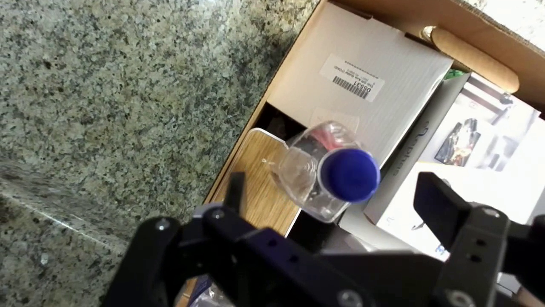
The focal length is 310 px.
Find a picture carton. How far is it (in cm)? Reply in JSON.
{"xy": [468, 157], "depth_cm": 30.5}
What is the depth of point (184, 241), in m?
0.110
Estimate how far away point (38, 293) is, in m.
0.385
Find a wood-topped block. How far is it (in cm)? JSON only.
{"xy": [263, 174], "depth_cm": 34.6}
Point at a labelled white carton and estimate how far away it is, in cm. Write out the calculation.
Pixel: (362, 56)
Edges: (301, 45), (416, 117)
Size in pixels = √((416 - 301)² + (117 - 45)²) = 136 px
Real size ≈ 14.7 cm
Distance = focal length · real size / size in pixels = 310 · 14.7 / 136 = 33.5 cm
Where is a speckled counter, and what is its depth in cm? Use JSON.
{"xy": [107, 85], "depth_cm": 49.1}
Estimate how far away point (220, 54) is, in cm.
50.5
